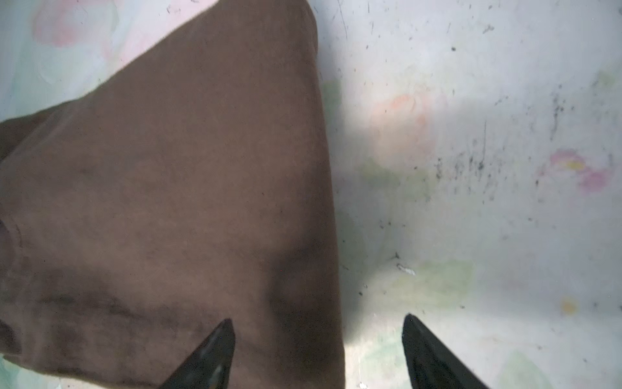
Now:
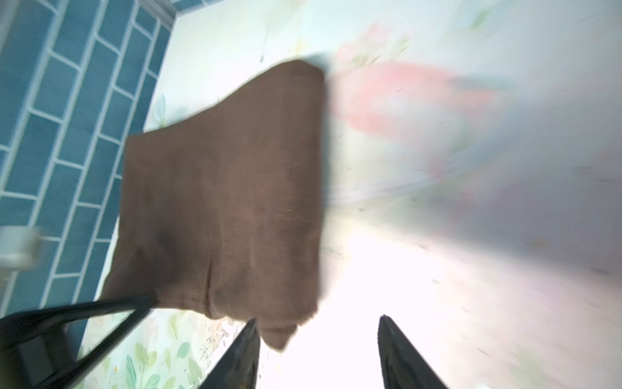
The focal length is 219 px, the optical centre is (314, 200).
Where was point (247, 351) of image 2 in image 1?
on the gripper
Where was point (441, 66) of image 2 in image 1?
out of view
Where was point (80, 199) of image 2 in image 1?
out of view
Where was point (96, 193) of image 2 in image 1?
out of view
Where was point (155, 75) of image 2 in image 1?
out of view
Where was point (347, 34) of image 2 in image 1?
out of view
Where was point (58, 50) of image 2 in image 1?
out of view
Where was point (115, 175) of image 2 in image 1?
out of view
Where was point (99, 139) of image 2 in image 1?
out of view
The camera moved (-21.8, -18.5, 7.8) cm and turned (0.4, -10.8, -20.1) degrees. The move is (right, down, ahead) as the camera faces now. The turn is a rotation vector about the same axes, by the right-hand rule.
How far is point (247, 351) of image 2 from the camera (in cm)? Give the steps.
Same point in image 1: it moves with the camera, so can't triangulate
Depth ≈ 7.7 cm
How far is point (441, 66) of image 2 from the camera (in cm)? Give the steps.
Same point in image 1: out of view, so can't triangulate
Depth ≈ 20.2 cm
